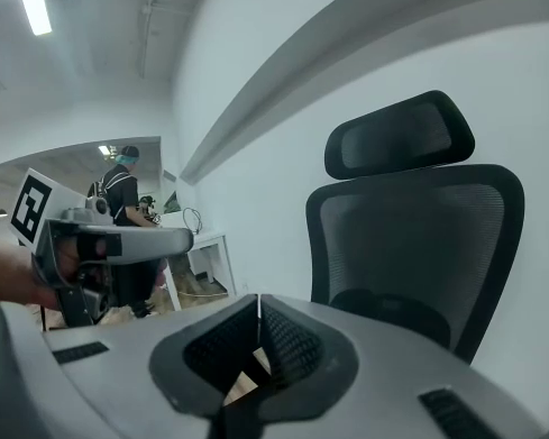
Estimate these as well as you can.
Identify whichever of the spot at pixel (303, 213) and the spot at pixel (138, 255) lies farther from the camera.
the spot at pixel (303, 213)
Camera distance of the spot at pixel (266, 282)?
39.2 in
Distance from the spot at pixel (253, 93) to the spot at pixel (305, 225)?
23.8 in
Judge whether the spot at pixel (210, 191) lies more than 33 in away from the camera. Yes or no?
yes
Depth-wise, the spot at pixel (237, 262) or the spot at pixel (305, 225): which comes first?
the spot at pixel (305, 225)
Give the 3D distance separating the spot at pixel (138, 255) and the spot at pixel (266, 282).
37.4 in
